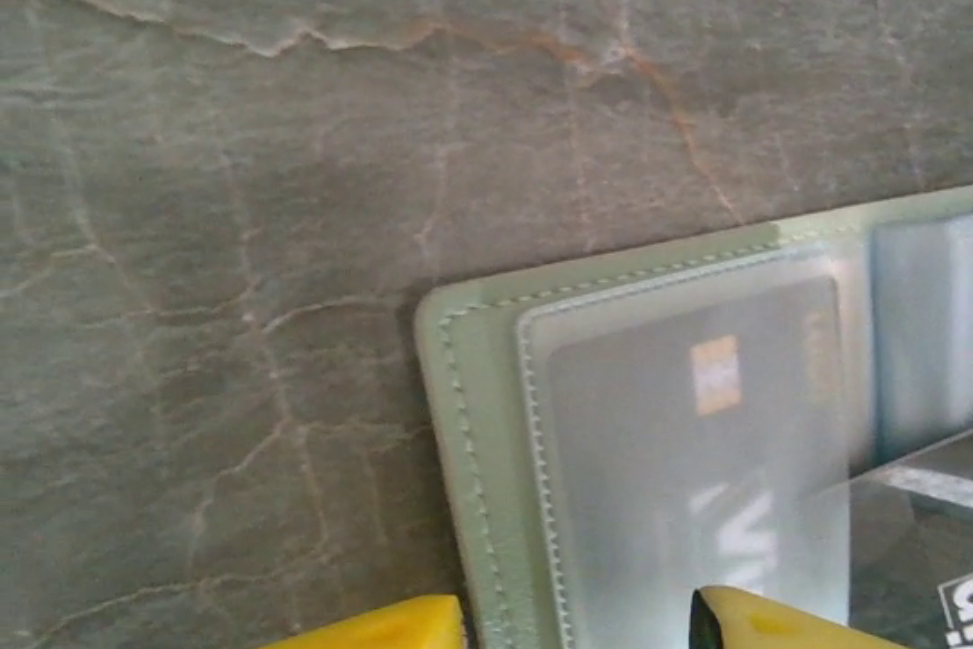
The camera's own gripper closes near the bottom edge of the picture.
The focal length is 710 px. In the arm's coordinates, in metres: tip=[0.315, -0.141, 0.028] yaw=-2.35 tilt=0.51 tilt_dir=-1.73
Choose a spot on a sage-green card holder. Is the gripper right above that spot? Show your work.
Sage-green card holder: at (513, 344)
Spot straight below the gripper: (533, 577)
Gap right in the picture ≈ -0.002 m
Gap up in the picture ≈ 0.036 m
Picture right, in the arm's axes = (cos(yaw), sin(yaw)) = (cos(-2.35), sin(-2.35)) = (-0.703, -0.711)
Picture up, in the arm's axes = (-sin(yaw), cos(yaw)) = (0.711, -0.703)
Move = gap right × picture right + gap up × picture up = -0.002 × (-0.703, -0.711) + 0.036 × (0.711, -0.703) = (0.027, -0.024) m
New position = tip + move = (0.315, -0.141) + (0.027, -0.024) = (0.342, -0.165) m
Length of the move = √(0.027² + (-0.024)²) = 0.036 m
Lined up (within 0.02 m)? 0.036 ≥ 0.02, so no
